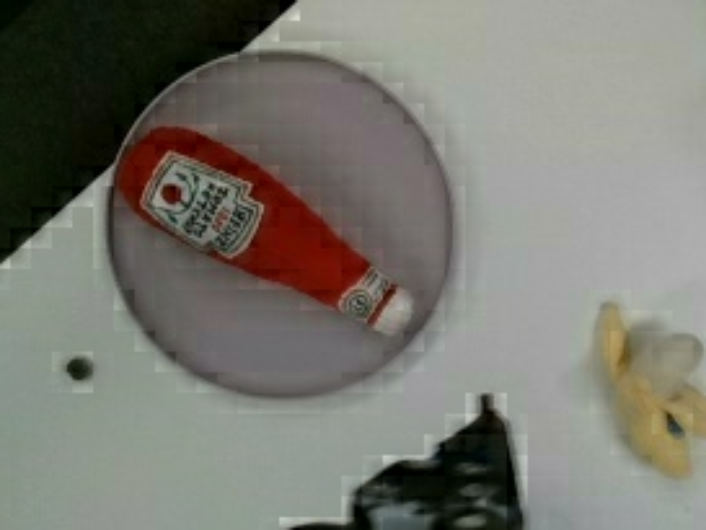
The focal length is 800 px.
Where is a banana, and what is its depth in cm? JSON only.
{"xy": [650, 402], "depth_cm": 59.1}
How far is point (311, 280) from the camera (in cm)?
54.3
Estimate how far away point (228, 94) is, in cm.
57.3
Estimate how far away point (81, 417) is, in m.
0.567
